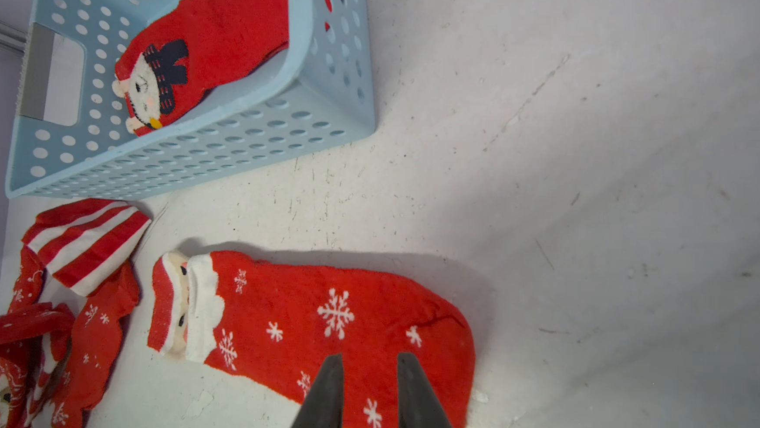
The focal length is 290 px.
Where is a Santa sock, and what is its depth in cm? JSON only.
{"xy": [268, 318], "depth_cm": 19.0}
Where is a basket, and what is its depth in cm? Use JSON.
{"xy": [300, 107], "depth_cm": 12.9}
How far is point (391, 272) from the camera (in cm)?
16.5
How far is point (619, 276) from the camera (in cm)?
12.0
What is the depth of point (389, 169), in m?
0.173
